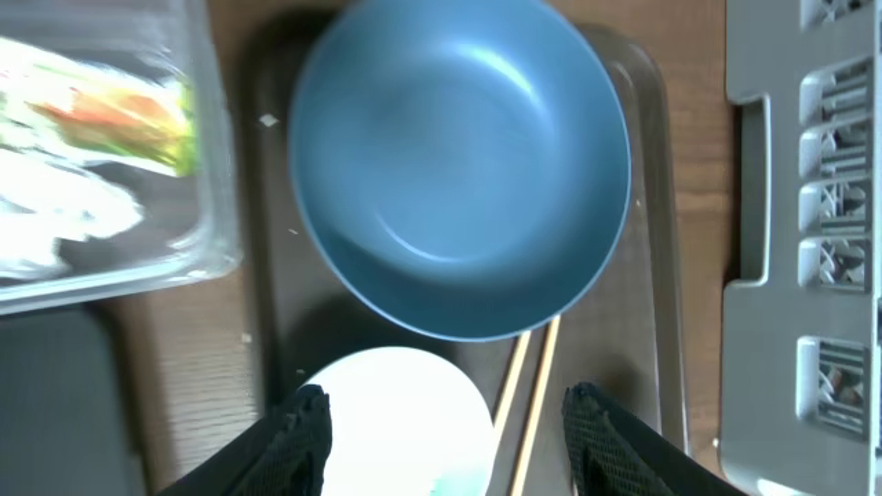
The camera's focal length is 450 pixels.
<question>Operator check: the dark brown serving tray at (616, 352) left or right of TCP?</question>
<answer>right</answer>
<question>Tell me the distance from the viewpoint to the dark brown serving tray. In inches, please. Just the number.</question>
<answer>13.2</answer>
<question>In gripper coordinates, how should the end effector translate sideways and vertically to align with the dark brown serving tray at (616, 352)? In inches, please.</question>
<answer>5.1 to the right; 5.7 down</answer>
